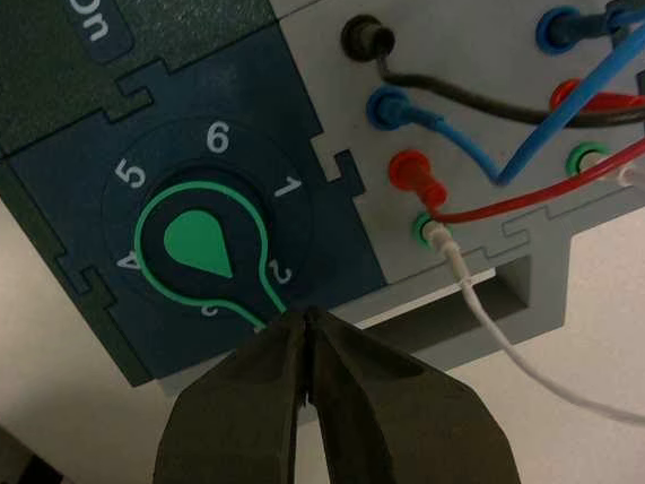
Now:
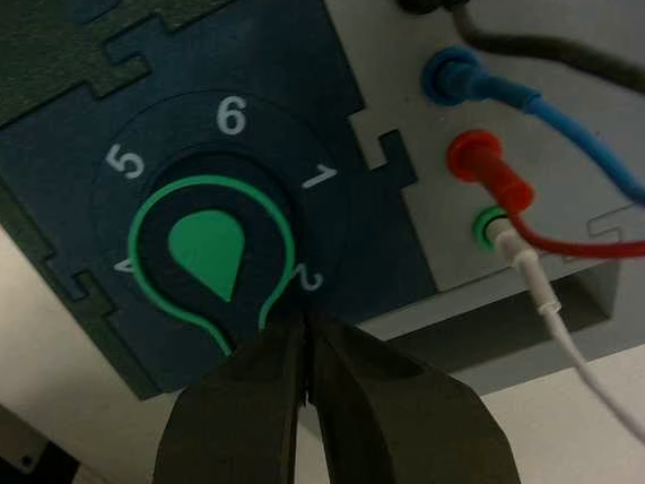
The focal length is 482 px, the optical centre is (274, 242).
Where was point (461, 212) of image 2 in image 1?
[402, 216]
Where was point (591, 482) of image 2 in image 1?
[543, 483]
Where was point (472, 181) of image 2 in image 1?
[408, 190]
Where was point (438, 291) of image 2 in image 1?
[387, 283]
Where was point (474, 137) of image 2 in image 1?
[408, 155]
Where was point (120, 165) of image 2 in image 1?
[126, 176]
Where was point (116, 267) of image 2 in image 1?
[119, 263]
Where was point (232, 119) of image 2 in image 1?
[218, 140]
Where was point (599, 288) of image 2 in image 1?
[518, 282]
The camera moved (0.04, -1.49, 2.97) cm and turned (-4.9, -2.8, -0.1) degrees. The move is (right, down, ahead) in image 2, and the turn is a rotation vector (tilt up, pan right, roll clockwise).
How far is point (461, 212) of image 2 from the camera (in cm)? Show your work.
Match in image 1: (402, 216)
Lens distortion: small
Without the rotation = (402, 216) rotated by (4.9, 2.8, 0.1) degrees = (429, 174)
Shift in y = 174 - 212 = -38 px
Pixels from centre = 174 - 242 = -68 px
Depth = (focal length · move down - pixels from centre · move ahead) / shift = (482 · (-1.49) - (-68) · 2.97) / (-38) = (-718.18 - (-201.96)) / (-38) = -516.22 / (-38) = 13.6 cm
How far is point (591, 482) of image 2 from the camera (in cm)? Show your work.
Match in image 1: (543, 483)
Lens distortion: small
Without the rotation = (543, 483) rotated by (4.9, 2.8, 0.1) degrees = (563, 440)
Shift in y = 440 - 482 = -42 px
Pixels from centre = 440 - 242 = 198 px
Depth = (focal length · move down - pixels from centre · move ahead) / shift = (482 · (-1.49) - 198 · 2.97) / (-42) = (-718.18 - 588.06) / (-42) = -1306.24 / (-42) = 31.1 cm
